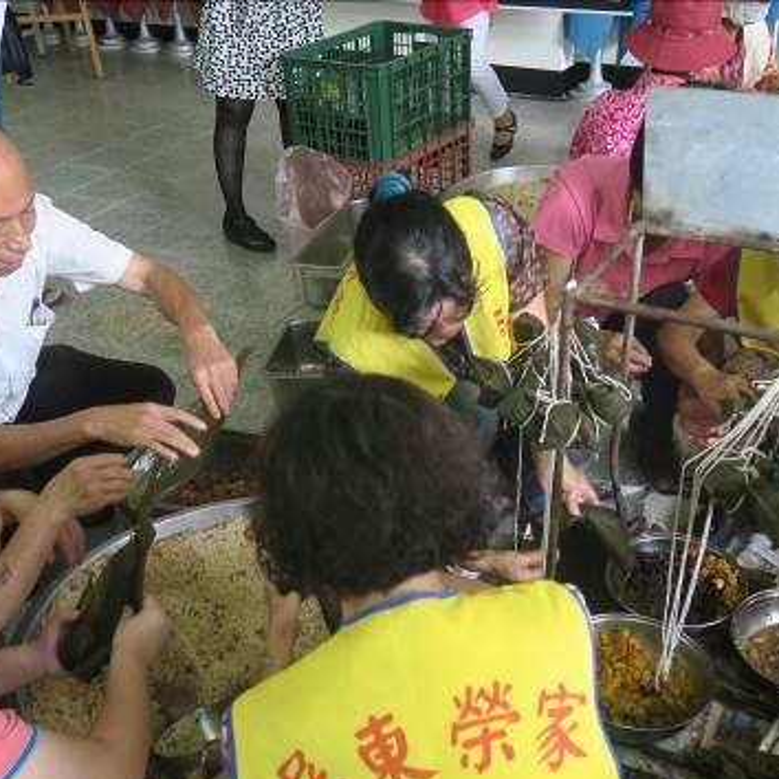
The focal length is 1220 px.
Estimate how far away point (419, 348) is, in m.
2.074
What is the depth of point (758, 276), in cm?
218.8
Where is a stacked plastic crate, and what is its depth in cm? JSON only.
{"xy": [386, 102], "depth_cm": 306.0}
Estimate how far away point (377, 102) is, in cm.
305.1
